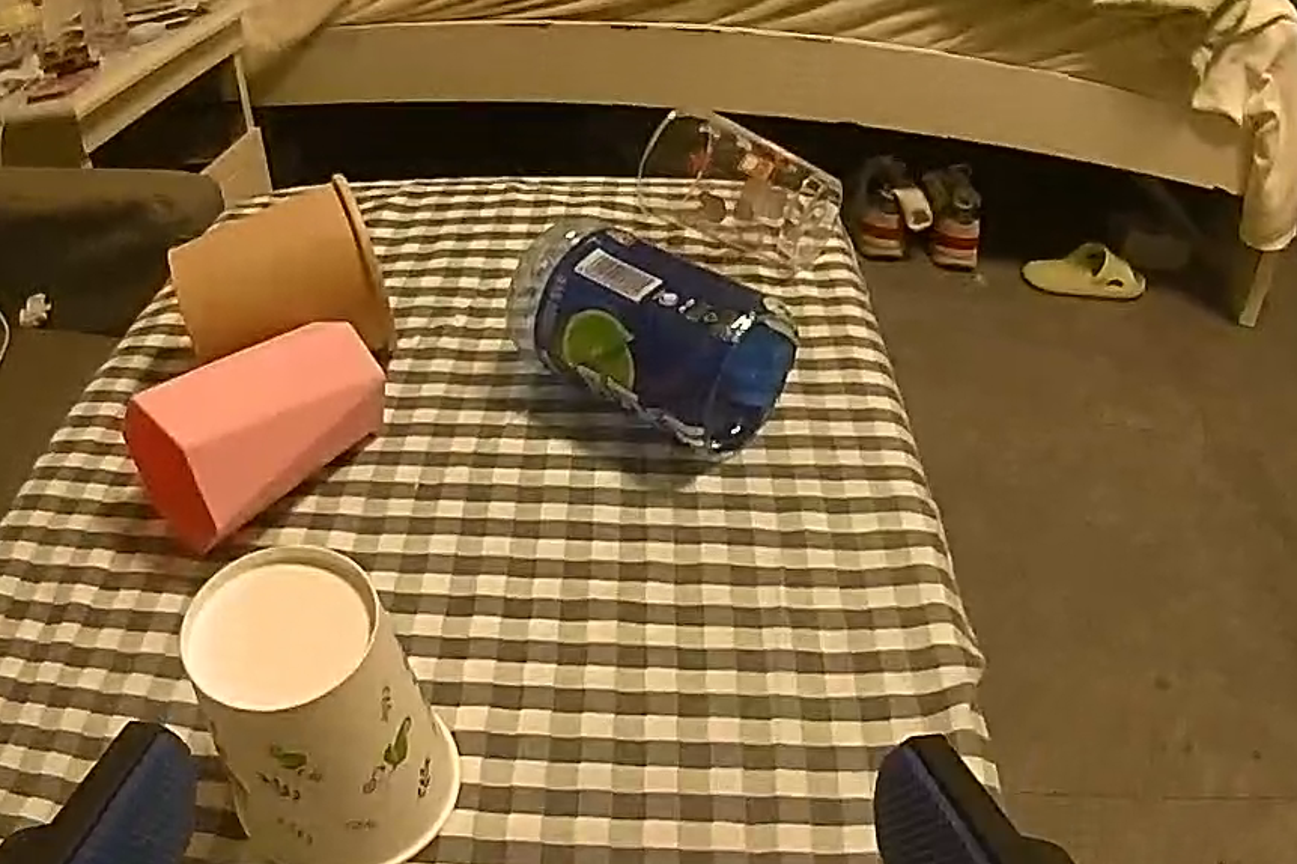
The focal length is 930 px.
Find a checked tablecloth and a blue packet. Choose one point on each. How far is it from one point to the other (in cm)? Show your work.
Checked tablecloth: at (616, 676), depth ≈ 30.3 cm
Blue packet: at (661, 337), depth ≈ 35.1 cm
Offset in the image plane ≈ 12.1 cm
Depth offset = 35.1 - 30.3 = 4.8 cm
Straight-line distance = √(offset in the image plane² + depth offset²) = √(12.1² + 4.8²) = 13.0 cm
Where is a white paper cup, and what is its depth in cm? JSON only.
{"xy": [322, 721], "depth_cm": 21.4}
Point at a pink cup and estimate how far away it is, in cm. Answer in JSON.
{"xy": [255, 428], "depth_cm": 33.2}
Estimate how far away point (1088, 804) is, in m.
0.76
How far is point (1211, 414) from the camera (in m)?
1.15
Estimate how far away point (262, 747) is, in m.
0.21
